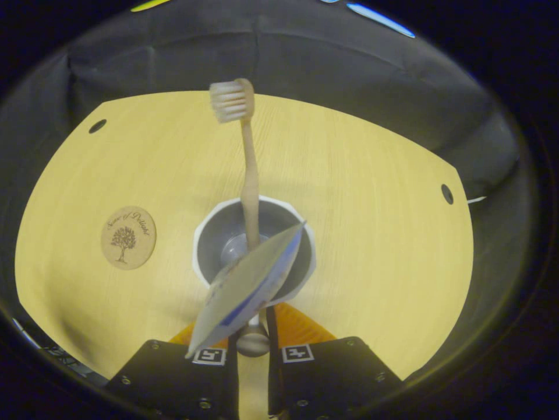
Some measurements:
I'm trying to figure out if the point at column 223, row 192 or the point at column 248, row 76 is closer to the camera. Which?
point at column 223, row 192
Would you say the point at column 171, row 331 or the point at column 347, row 279 is farther from the camera?
point at column 347, row 279
Is the point at column 307, row 99 more than 9.4 inches from where the picture was taken? Write 1 for yes and 0 for no.
1
Which is nearer to the camera, would you say: the point at column 274, row 114 or the point at column 182, row 164?
point at column 182, row 164
need distance the point at column 248, row 76 to the point at column 307, row 99
Report lengths in inches. Number only.
6.4
How far do you reckon the point at column 274, row 114 is from the point at column 347, row 279? Report lengths in inches. Number only.
13.5
How far does the point at column 182, row 164 sit from the point at column 171, row 331? Report lengths in inches. Number only.
10.3
